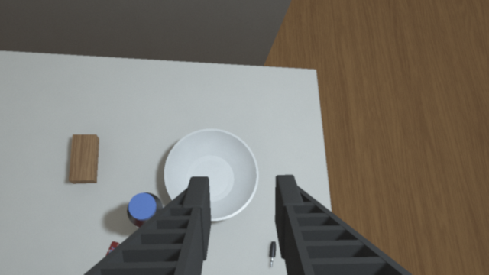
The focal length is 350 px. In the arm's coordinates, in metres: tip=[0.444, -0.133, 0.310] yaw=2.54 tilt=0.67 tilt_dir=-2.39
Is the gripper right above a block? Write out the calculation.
Block: pixel (84, 159)
Going straight down, the gripper lands at: (197, 244)
Gap right in the picture ≈ -0.160 m
Gap up in the picture ≈ 0.116 m
Picture right, in the arm's axes = (cos(yaw), sin(yaw)) = (cos(2.54), sin(2.54)) = (-0.824, 0.566)
Picture up, in the arm's axes = (-sin(yaw), cos(yaw)) = (-0.566, -0.824)
Move = gap right × picture right + gap up × picture up = -0.160 × (-0.824, 0.566) + 0.116 × (-0.566, -0.824) = (0.066, -0.186) m
Target = tip + move = (0.444, -0.133) + (0.066, -0.186) = (0.510, -0.319) m
Length of the move = √(0.066² + (-0.186)²) = 0.197 m
Lined up (within 0.02 m)? 0.197 ≥ 0.02, so no
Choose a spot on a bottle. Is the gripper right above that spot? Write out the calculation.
Bottle: pixel (143, 208)
Going straight down, the gripper lands at: (197, 244)
Gap right in the picture ≈ -0.066 m
Gap up in the picture ≈ 0.036 m
Picture right, in the arm's axes = (cos(yaw), sin(yaw)) = (cos(2.54), sin(2.54)) = (-0.824, 0.566)
Picture up, in the arm's axes = (-sin(yaw), cos(yaw)) = (-0.566, -0.824)
Move = gap right × picture right + gap up × picture up = -0.066 × (-0.824, 0.566) + 0.036 × (-0.566, -0.824) = (0.034, -0.067) m
Target = tip + move = (0.444, -0.133) + (0.034, -0.067) = (0.478, -0.200) m
Length of the move = √(0.034² + (-0.067)²) = 0.075 m
Lined up (within 0.02 m)? 0.075 ≥ 0.02, so no
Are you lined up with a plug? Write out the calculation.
Plug: pixel (272, 252)
Going straight down, the gripper lands at: (197, 244)
Gap right in the picture ≈ 0.108 m
Gap up in the picture ≈ -0.014 m
Picture right, in the arm's axes = (cos(yaw), sin(yaw)) = (cos(2.54), sin(2.54)) = (-0.824, 0.566)
Picture up, in the arm's axes = (-sin(yaw), cos(yaw)) = (-0.566, -0.824)
Move = gap right × picture right + gap up × picture up = 0.108 × (-0.824, 0.566) + (-0.014) × (-0.566, -0.824) = (-0.081, 0.073) m
Target = tip + move = (0.444, -0.133) + (-0.081, 0.073) = (0.363, -0.060) m
Length of the move = √((-0.081)² + 0.073²) = 0.109 m
Lined up (within 0.02 m)? 0.109 ≥ 0.02, so no
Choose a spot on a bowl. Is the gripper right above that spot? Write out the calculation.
Bowl: pixel (216, 163)
Going straight down, the gripper lands at: (197, 244)
Gap right in the picture ≈ 0.027 m
Gap up in the picture ≈ 0.118 m
Picture right, in the arm's axes = (cos(yaw), sin(yaw)) = (cos(2.54), sin(2.54)) = (-0.824, 0.566)
Picture up, in the arm's axes = (-sin(yaw), cos(yaw)) = (-0.566, -0.824)
Move = gap right × picture right + gap up × picture up = 0.027 × (-0.824, 0.566) + 0.118 × (-0.566, -0.824) = (-0.089, -0.082) m
Target = tip + move = (0.444, -0.133) + (-0.089, -0.082) = (0.355, -0.215) m
Length of the move = √((-0.089)² + (-0.082)²) = 0.121 m
Lined up (within 0.02 m)? 0.121 ≥ 0.02, so no
